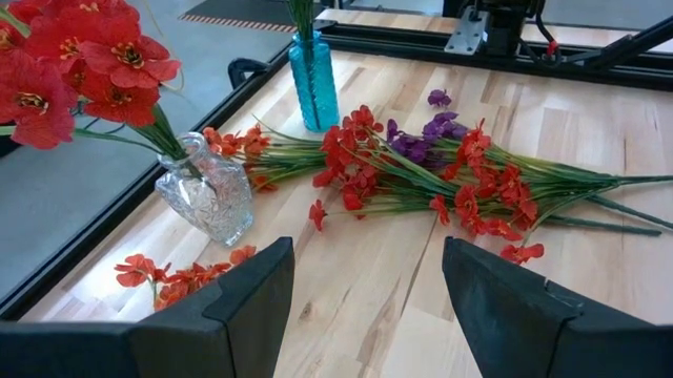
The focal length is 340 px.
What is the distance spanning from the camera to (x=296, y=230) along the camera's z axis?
15.41 inches

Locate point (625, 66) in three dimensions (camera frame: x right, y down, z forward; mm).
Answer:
(425, -187, 501)

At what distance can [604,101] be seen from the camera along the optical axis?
480 mm

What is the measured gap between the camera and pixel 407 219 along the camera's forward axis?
383 millimetres

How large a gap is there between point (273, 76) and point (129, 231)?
361 mm

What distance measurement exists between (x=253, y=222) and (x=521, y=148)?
0.35 m

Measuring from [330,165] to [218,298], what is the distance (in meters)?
0.35

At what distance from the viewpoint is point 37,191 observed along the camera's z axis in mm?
1849

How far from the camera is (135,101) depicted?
7.05 inches

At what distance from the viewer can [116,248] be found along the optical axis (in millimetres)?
403

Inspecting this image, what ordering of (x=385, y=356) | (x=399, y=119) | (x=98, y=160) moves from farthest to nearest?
(x=98, y=160) → (x=399, y=119) → (x=385, y=356)

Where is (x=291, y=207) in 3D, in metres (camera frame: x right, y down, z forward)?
(-0.058, 0.018, 0.415)

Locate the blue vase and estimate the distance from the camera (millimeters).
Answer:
(314, 81), 451 millimeters

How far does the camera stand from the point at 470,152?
0.35 metres

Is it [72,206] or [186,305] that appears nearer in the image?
[186,305]

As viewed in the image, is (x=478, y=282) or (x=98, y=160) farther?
(x=98, y=160)

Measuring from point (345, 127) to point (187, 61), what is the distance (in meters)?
2.67

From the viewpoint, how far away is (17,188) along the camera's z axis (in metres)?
1.89

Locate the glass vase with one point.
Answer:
(207,189)
